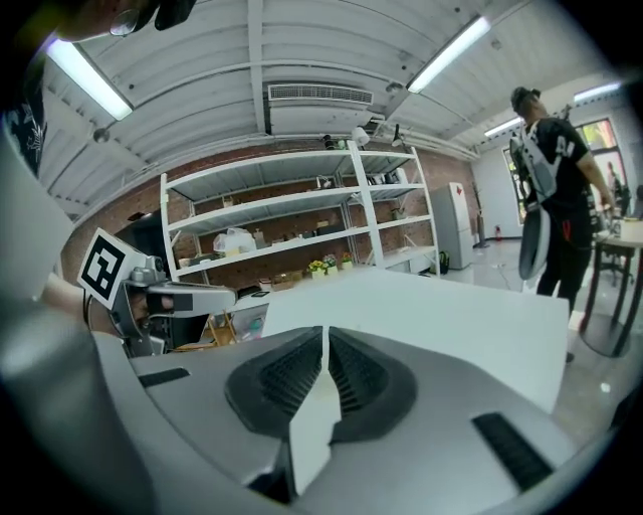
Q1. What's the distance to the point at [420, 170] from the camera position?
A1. The point at [420, 170] sits about 1.72 meters away.

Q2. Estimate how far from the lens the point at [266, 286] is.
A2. Estimated at 1.56 meters.

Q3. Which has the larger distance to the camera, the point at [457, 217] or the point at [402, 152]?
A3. It's the point at [402, 152].

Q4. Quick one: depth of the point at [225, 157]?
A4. Close to 1.72 meters.

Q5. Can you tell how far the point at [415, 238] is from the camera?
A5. 2.56 meters or so.

